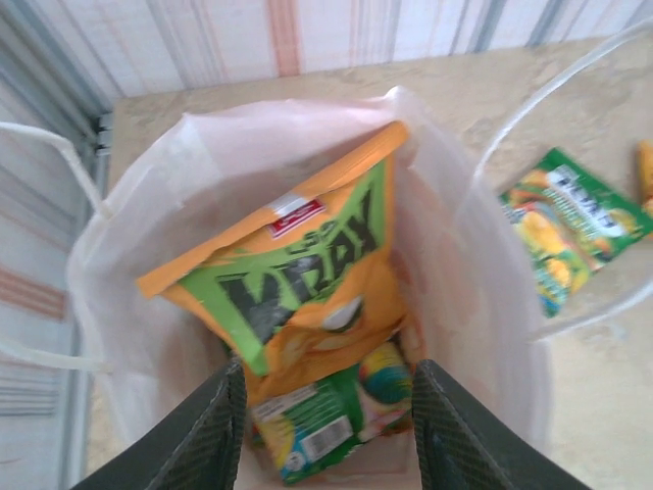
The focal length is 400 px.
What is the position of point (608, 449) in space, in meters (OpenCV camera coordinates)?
(0.264, 0.191, 0.363)

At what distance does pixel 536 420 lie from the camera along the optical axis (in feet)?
0.495

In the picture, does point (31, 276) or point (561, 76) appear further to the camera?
point (561, 76)

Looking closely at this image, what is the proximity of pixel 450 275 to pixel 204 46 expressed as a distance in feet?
1.385

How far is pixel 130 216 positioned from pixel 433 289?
7.86 inches

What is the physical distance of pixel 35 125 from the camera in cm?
47.2

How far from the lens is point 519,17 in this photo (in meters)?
0.515

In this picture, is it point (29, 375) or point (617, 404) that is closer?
point (617, 404)

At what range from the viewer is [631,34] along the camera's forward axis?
1.828 feet

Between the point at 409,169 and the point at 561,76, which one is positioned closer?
the point at 409,169

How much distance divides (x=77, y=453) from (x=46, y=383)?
0.296 feet

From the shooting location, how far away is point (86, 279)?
180 millimetres

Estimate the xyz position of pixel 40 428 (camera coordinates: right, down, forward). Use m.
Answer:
(-0.293, 0.193, 0.408)

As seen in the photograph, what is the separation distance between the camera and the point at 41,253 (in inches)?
17.74

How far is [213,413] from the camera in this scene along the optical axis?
74 millimetres

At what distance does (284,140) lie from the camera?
0.234 metres

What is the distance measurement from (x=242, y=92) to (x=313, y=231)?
15.85 inches

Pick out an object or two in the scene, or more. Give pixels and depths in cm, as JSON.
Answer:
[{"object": "green packet", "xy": [321, 419], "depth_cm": 28.7}]
